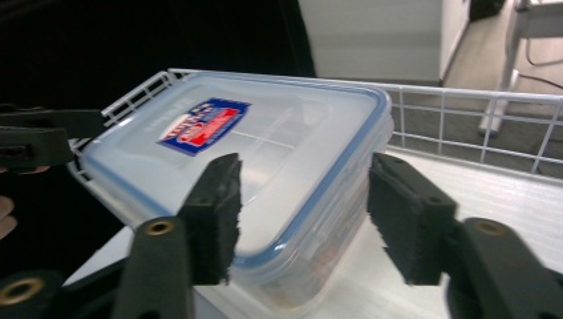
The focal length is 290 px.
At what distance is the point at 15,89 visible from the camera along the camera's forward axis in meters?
0.883

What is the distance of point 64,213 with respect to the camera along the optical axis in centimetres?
108.0

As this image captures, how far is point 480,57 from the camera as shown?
1.658 meters

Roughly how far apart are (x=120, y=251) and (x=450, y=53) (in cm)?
184.5

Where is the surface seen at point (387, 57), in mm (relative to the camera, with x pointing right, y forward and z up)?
(580, 1573, 554)

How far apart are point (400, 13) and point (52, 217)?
5.586 ft

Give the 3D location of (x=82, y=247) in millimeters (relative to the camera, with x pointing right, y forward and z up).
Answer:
(-811, 1173, -364)

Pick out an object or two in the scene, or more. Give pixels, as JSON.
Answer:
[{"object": "container", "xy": [266, 145]}]

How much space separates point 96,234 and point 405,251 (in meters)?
1.409

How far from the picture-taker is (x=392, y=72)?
1.624 m

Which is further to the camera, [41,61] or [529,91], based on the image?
[529,91]

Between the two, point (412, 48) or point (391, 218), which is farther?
point (412, 48)

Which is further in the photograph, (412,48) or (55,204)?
(412,48)

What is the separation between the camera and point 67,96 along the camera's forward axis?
98.6 cm

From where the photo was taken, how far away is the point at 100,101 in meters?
1.067

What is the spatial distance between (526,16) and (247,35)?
1.177 meters

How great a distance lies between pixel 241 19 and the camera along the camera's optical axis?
1.324 m

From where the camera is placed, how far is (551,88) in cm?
133.9
